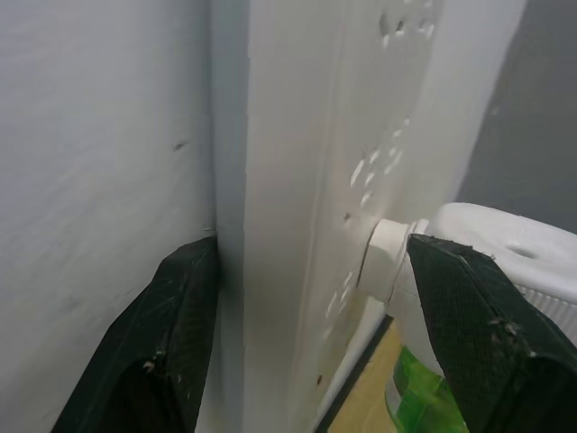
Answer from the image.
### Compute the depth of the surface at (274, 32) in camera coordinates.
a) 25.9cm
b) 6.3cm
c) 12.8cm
b

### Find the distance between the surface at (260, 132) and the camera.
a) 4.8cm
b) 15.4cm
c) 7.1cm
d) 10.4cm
c

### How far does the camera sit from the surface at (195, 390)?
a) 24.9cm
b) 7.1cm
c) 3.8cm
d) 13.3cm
b

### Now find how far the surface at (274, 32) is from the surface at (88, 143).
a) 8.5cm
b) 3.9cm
b

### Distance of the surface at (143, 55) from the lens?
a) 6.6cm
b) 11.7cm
a

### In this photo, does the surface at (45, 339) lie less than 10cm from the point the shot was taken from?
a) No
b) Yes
b

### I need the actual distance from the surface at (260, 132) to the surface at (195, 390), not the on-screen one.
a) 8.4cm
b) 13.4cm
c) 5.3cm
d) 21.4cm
c

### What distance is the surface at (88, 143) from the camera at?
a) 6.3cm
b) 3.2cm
a

